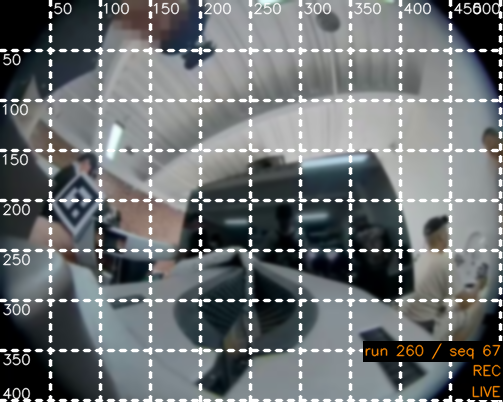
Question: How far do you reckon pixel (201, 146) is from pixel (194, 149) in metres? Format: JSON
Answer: {"result_m": 0.19}

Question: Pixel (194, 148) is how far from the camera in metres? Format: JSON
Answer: {"result_m": 1.90}

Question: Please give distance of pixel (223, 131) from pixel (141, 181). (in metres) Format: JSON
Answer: {"result_m": 3.14}

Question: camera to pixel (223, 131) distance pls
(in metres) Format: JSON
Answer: {"result_m": 1.63}

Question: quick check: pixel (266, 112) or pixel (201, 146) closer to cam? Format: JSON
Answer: {"result": "pixel (266, 112)"}

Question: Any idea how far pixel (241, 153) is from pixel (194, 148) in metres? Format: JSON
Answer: {"result_m": 0.90}

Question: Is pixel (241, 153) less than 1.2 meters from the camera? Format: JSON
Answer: {"result": false}

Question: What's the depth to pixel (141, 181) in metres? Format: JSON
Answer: {"result_m": 2.78}

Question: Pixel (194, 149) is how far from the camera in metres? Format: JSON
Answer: {"result_m": 1.94}

